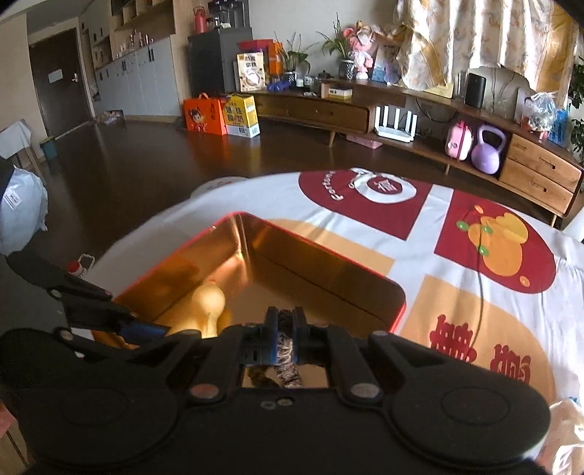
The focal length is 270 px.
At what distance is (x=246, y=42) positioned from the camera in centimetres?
168.2

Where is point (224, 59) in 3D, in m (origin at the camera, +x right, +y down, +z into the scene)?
(-0.475, -1.475, 1.699)

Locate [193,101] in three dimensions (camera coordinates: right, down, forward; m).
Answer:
(-0.779, -1.245, 1.965)

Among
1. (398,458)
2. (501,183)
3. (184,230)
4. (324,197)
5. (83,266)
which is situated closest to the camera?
(398,458)

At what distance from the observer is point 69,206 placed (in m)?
1.486

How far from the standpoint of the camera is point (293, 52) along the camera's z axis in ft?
5.514

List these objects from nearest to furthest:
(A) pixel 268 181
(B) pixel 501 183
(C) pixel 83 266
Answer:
(A) pixel 268 181 → (C) pixel 83 266 → (B) pixel 501 183

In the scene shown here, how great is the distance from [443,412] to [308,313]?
20.0 centimetres

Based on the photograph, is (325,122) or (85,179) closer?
(325,122)

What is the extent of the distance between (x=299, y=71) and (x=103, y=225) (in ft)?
5.710

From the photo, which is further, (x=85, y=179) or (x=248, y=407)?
(x=85, y=179)

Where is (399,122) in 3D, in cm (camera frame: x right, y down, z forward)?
(70.8, -79.5, 146.8)

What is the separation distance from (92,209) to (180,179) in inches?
24.67

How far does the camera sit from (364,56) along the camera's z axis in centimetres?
138.6

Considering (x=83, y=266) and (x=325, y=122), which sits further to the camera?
(x=325, y=122)

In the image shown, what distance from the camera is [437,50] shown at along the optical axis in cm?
105.9

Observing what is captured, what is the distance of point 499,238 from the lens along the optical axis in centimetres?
31.2

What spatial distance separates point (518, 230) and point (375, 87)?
135.8 centimetres

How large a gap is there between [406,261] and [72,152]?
3.739m

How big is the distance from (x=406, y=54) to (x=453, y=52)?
299 millimetres

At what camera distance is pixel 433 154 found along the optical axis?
133.7 centimetres

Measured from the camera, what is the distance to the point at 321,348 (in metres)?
0.092

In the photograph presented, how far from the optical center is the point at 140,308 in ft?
0.687
